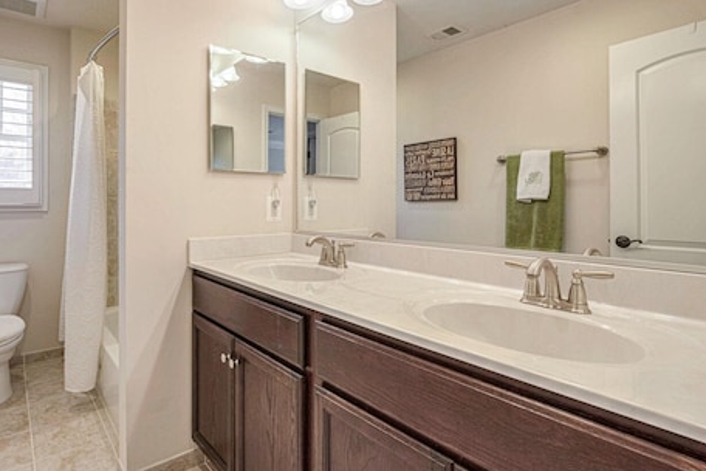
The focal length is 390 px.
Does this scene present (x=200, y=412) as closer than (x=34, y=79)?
Yes

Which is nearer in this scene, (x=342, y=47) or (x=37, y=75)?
(x=342, y=47)

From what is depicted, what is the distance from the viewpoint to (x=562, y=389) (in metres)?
0.64

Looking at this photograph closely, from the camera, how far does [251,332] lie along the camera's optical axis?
128cm

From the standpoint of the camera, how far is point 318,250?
1898 mm

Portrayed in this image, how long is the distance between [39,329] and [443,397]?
2.98 metres

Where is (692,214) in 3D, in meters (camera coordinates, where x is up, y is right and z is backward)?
(0.06, 0.78, -1.01)

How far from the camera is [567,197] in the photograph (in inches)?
46.8

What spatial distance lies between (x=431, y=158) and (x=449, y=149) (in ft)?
0.24

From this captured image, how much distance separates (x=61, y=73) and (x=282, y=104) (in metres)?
1.88

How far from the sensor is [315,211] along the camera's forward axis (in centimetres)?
192

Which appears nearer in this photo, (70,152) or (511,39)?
(511,39)

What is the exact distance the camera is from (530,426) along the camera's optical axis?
68cm

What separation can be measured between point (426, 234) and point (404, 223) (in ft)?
0.32

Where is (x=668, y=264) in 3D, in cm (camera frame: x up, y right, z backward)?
(-6, 74, -104)

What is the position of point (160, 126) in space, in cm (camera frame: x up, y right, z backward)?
(45, -79, -149)

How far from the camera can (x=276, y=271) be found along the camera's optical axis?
1.66 metres

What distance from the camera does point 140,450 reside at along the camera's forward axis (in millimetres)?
1547

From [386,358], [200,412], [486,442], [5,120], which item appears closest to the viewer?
[486,442]

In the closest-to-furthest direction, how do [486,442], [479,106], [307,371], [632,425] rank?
[632,425] < [486,442] < [307,371] < [479,106]

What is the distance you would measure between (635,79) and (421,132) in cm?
63

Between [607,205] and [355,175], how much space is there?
94cm

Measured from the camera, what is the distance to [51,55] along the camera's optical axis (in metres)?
2.44
